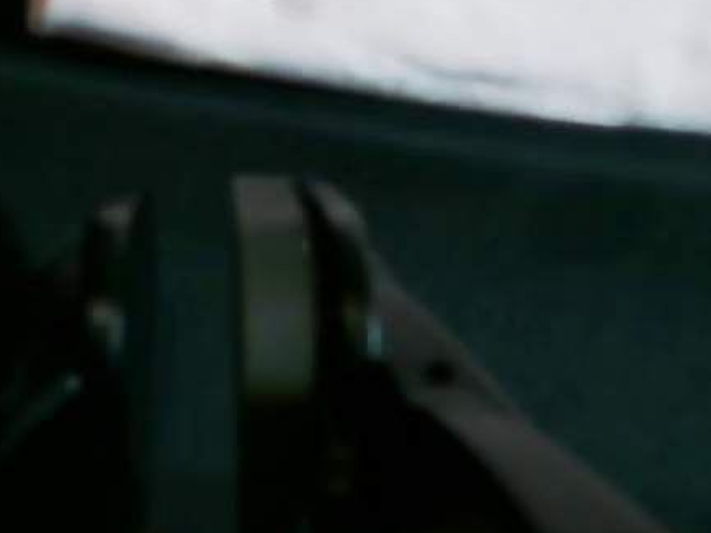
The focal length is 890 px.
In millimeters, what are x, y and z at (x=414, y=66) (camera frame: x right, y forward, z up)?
(9, 160, 35)

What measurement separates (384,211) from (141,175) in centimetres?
4.5

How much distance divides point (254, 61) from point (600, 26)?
6.4 centimetres

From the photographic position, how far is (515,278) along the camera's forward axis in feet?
0.575

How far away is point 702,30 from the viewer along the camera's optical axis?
0.579 ft

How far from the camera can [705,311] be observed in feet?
0.613

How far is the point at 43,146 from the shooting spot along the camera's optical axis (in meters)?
0.147

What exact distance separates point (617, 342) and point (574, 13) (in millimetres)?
63

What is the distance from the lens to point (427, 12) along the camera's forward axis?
15.8 cm

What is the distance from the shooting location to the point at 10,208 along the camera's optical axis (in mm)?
147

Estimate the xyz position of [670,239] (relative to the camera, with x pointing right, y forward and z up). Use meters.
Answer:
(0.059, 0.183, 0.005)

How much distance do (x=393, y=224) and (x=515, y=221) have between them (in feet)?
0.079

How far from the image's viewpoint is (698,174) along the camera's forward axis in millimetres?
184

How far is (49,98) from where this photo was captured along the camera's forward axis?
146 millimetres

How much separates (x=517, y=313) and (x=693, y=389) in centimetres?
4.1

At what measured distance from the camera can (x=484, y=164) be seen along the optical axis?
171mm

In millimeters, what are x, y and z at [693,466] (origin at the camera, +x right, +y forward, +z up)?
(66, 190, -40)
